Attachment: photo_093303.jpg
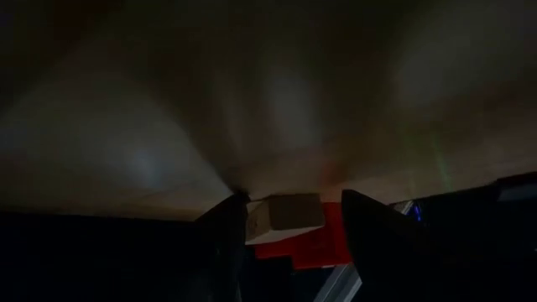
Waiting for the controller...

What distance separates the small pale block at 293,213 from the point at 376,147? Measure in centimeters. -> Approximately 5.4 cm
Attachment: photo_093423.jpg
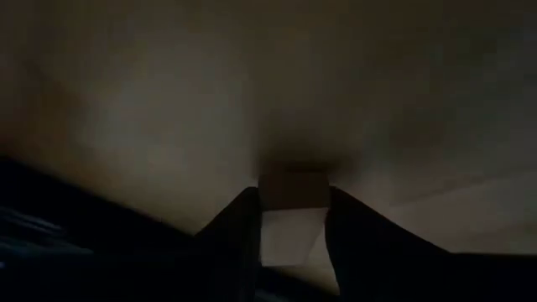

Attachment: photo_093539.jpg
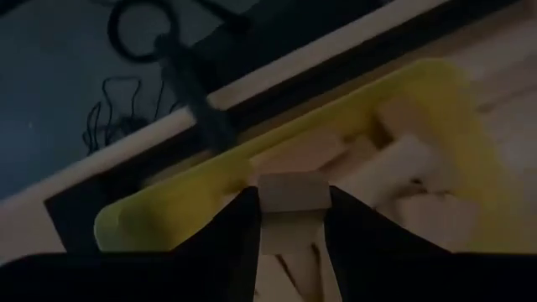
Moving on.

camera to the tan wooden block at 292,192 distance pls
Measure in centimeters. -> Approximately 9.4 cm
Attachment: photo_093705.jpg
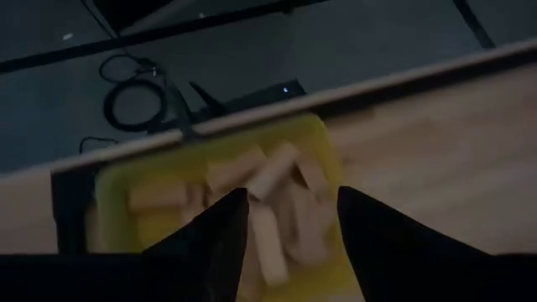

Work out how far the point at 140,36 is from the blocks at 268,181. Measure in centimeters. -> Approximately 149.3 cm
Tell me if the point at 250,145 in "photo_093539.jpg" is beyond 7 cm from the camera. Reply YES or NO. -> YES
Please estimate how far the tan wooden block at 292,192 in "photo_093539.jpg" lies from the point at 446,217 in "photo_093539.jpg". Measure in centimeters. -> Approximately 13.0 cm
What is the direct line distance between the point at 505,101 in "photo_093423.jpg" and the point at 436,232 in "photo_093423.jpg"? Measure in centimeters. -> Approximately 8.6 cm
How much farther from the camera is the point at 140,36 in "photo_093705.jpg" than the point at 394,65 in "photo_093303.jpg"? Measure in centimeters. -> 141.4 cm
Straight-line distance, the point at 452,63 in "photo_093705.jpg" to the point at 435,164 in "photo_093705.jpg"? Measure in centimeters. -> Approximately 15.8 cm
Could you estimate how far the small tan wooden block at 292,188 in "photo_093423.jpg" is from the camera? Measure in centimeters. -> Approximately 9.5 cm
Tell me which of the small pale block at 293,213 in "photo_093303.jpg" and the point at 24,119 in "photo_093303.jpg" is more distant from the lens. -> The small pale block at 293,213 in "photo_093303.jpg"
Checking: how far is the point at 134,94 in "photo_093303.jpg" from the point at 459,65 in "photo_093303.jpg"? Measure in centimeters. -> Approximately 4.8 cm
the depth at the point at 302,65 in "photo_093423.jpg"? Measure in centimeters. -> Approximately 6.8 cm
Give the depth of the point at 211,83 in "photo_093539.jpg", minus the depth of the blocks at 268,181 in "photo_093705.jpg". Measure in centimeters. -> -9.1 cm
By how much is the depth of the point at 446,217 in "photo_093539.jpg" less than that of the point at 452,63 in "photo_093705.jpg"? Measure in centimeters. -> 22.8 cm
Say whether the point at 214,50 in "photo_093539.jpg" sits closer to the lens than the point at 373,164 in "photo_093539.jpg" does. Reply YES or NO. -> NO
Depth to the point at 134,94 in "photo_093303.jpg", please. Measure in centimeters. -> Approximately 3.9 cm
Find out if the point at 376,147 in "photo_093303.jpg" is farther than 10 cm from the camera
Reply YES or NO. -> NO
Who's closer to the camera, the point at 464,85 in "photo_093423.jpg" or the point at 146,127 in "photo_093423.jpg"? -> The point at 464,85 in "photo_093423.jpg"
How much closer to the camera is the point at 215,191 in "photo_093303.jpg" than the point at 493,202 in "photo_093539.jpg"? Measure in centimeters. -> 11.2 cm
